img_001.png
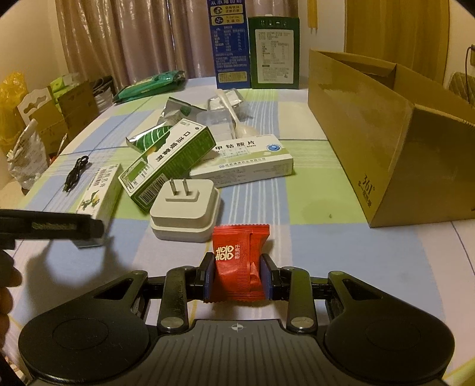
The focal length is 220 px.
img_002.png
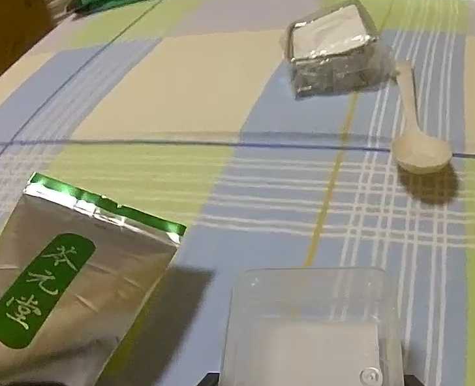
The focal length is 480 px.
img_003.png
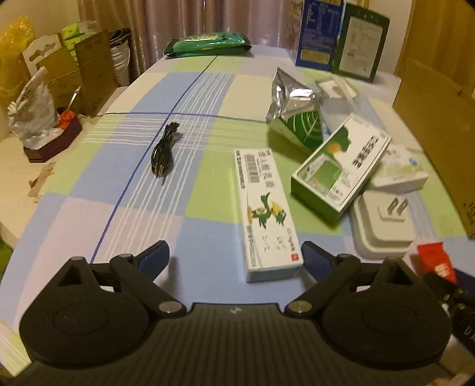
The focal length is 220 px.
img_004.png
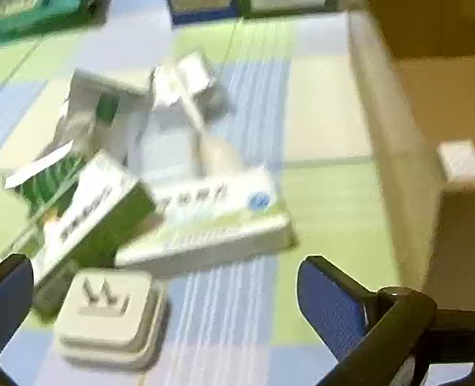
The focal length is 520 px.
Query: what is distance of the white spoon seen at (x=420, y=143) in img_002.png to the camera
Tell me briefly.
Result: Its depth is about 27.3 cm.
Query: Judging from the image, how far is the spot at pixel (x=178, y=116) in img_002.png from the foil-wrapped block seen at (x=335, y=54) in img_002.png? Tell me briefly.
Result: 12.1 cm or so.
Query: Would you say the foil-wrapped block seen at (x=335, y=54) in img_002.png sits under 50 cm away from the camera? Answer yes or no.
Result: yes
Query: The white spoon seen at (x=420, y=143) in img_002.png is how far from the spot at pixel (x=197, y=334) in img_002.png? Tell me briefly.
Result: 16.7 cm or so.
